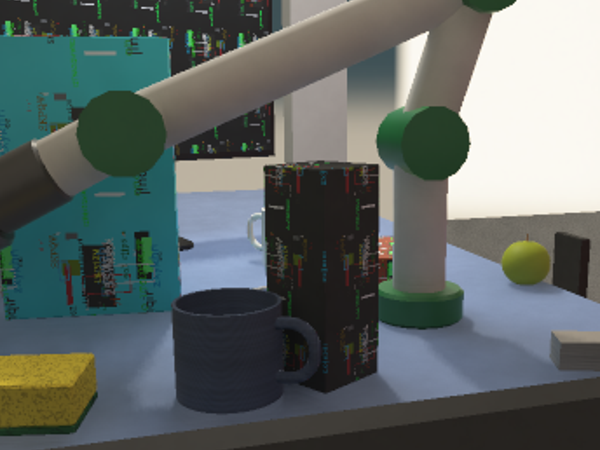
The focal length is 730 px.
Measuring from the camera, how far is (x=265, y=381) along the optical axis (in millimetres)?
570

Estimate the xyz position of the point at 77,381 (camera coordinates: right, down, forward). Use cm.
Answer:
(-16.4, 11.6, 54.0)

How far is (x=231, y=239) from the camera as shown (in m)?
1.31

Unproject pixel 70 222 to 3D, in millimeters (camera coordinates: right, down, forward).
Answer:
(-254, -2, 819)

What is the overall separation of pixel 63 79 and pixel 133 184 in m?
0.13

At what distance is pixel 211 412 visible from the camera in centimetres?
56.1

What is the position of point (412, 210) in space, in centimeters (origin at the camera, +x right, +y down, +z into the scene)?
(11.8, -1.5, 76.3)

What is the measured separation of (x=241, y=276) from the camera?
102.1 centimetres

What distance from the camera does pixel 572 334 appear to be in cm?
65.5

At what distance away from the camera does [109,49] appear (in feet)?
2.61

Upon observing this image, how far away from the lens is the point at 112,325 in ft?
2.62

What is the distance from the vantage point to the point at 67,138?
2.159 ft

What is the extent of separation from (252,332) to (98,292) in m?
0.34

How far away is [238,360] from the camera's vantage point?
555mm
